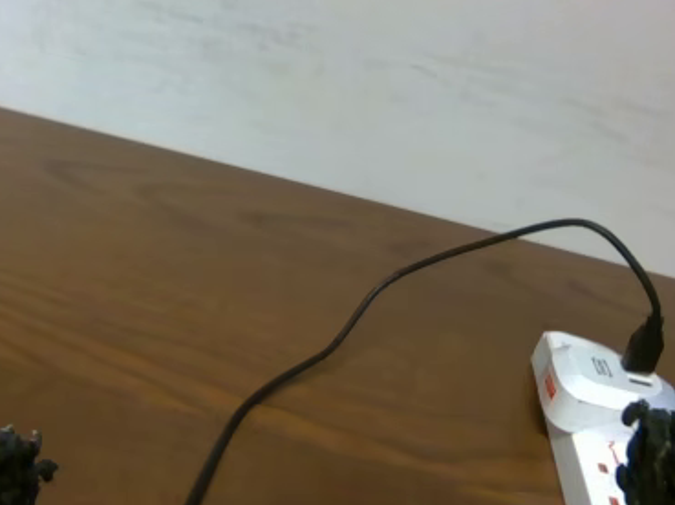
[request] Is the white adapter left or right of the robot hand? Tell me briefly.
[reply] To line up with the white adapter, the gripper must shift right.
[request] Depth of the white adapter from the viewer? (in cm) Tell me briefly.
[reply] Along the camera's viewing axis, the white adapter is 32.7 cm out.
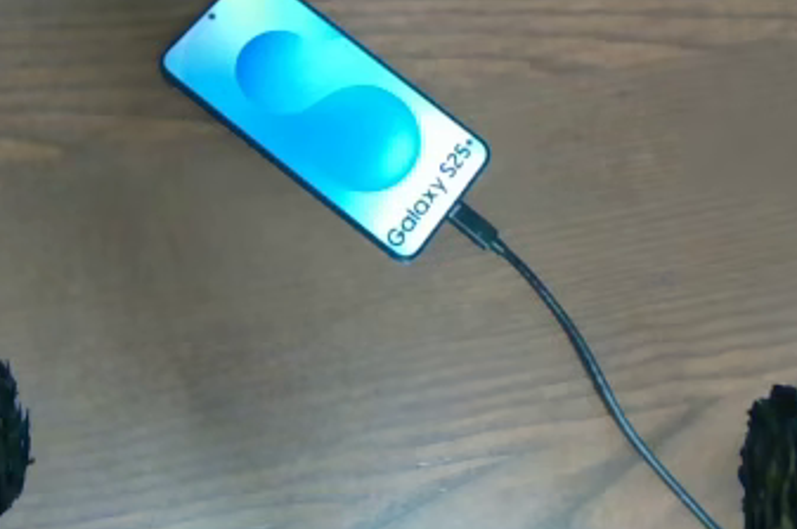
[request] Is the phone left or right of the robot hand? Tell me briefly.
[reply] To line up with the phone, the gripper must shift left.
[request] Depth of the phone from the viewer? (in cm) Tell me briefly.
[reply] Along the camera's viewing axis, the phone is 37.6 cm out.
